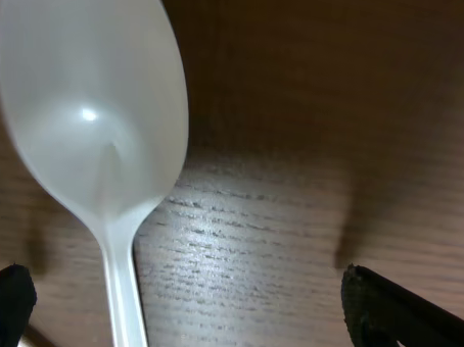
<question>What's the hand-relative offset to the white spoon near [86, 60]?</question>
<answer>left 0.020 metres, up 0.061 metres, forward 0.003 metres</answer>
